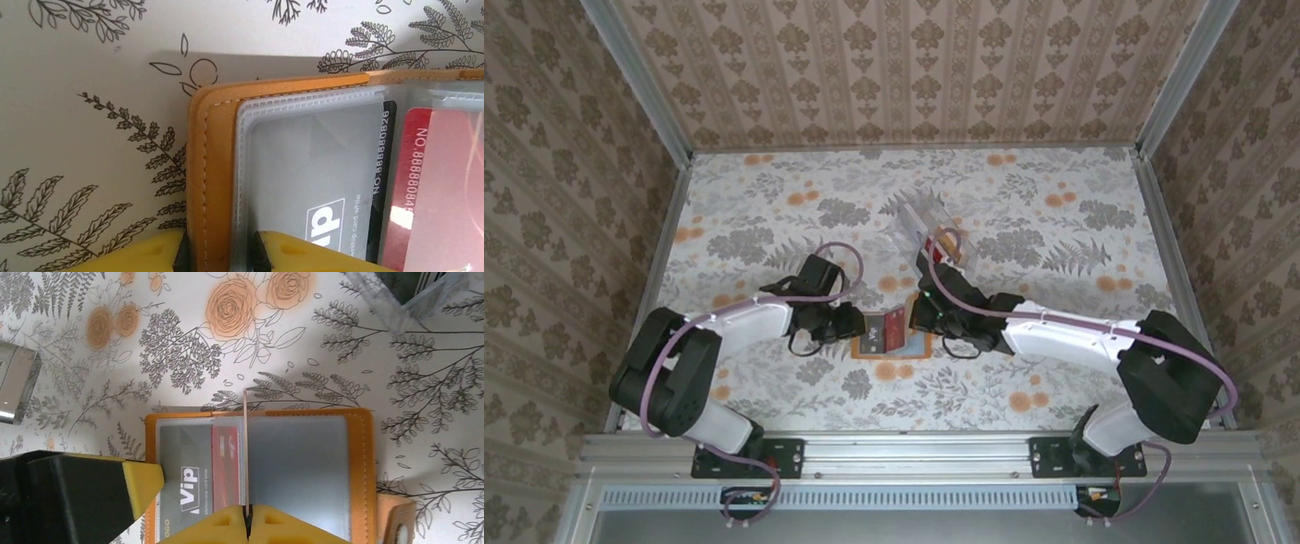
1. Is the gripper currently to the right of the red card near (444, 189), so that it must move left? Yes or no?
No.
